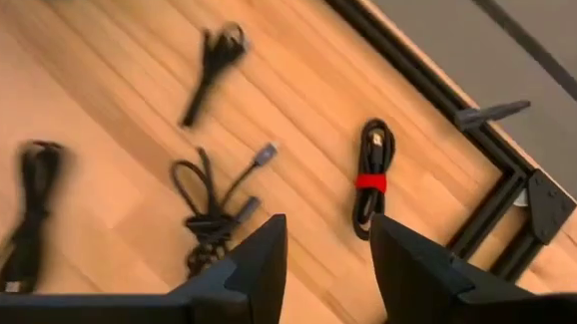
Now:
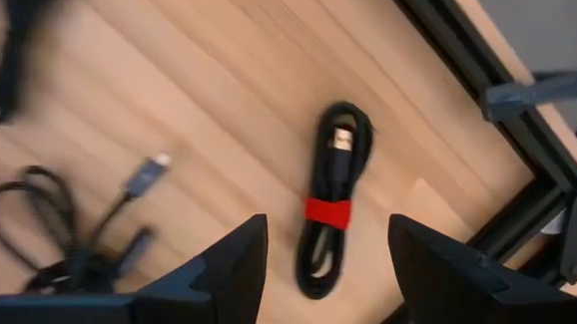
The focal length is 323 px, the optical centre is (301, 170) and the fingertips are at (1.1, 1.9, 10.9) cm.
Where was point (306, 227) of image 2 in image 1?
[358, 194]
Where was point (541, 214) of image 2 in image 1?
[510, 192]
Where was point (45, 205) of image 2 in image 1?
[198, 179]
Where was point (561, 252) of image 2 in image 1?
[532, 219]
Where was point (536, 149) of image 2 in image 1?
[496, 150]
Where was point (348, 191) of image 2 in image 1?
[384, 171]
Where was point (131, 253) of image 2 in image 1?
[241, 216]
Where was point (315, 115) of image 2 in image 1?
[359, 129]
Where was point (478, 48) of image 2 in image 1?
[446, 90]
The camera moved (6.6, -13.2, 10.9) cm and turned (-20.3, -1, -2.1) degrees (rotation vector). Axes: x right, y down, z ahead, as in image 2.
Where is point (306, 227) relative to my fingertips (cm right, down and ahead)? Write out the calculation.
Same point in image 1: (358, 194)
Lens distortion: small
Corrected for the turn = (358, 194) rotated by (20.3, 1, 2.1) degrees = (367, 79)
Disparity in y = 79 - 227 = -148 px
Pixels from centre = 79 - 170 = -91 px
Depth = (focal length × move down - pixels from centre × move ahead) / disparity = (323 × (-13.2) - (-91) × 10.9) / (-148) = (-4263.6 - (-991.9)) / (-148) = -3271.7 / (-148) = 22.1 cm
Right of the camera = (x - centre x) × depth / focal length = (306 - 301) × 22.1 / 323 = 0.3 cm
Down from the camera = (y - centre y) × depth / focal length = (227 - 170) × 22.1 / 323 = 3.9 cm
From the fingertips = (right, down, depth) - fingertips = (0.3, 3.9, 22.1) - (1.1, 1.9, 10.9) = (-0.8, 2.0, 11.2) cm
If I closed now, would that point be between the fingertips? no
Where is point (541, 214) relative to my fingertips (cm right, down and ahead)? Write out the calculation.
Same point in image 1: (510, 192)
Lens distortion: small
Corrected for the turn = (510, 192) rotated by (20.3, 1, 2.1) degrees = (527, 83)
Disparity in y = 83 - 214 = -131 px
Pixels from centre = 83 - 170 = -87 px
Depth = (focal length × move down - pixels from centre × move ahead) / disparity = (323 × (-13.2) - (-87) × 10.9) / (-131) = (-4263.6 - (-948.3)) / (-131) = -3315.3 / (-131) = 25.3 cm
Right of the camera ≈ 19.1 cm
Down from the camera ≈ 3.6 cm
From the fingertips = (right, down, depth) - fingertips = (19.1, 3.6, 25.3) - (1.1, 1.9, 10.9) = (18.0, 1.7, 14.4) cm
If I closed now, would that point be between the fingertips? no
